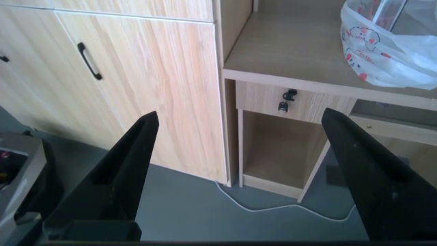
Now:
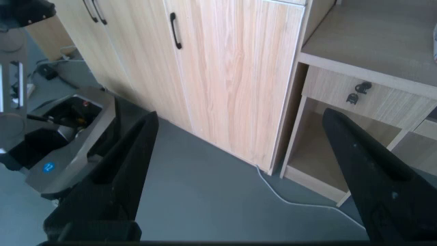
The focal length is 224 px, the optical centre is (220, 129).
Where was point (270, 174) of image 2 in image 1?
[229, 186]
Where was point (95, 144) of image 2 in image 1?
[25, 200]
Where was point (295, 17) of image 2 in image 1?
[207, 35]
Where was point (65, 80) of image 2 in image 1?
out of view
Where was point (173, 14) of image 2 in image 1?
[81, 44]
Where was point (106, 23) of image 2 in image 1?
[7, 60]
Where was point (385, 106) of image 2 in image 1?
[314, 109]
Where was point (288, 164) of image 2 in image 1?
[244, 173]
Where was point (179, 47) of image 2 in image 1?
[99, 78]
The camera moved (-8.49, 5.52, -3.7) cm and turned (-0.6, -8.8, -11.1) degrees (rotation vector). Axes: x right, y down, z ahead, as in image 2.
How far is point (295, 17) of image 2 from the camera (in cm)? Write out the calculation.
Same point in image 1: (207, 35)
Lens distortion: small
With the camera's turn undone = (207, 35) rotated by (0.6, 8.8, 11.1) degrees = (260, 34)
Shift in x = 260 - 295 = -35 px
Pixels from centre = 260 - 220 = 40 px
Depth = (focal length · move right - pixels from centre · move ahead) / shift = (224 · (-8.49) - 40 · (-3.7)) / (-35) = (-1901.76 - (-148)) / (-35) = -1753.76 / (-35) = 50.1 cm
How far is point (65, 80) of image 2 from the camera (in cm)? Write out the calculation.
Same point in image 1: out of view, so can't triangulate
Estimated depth ≈ 142.7 cm
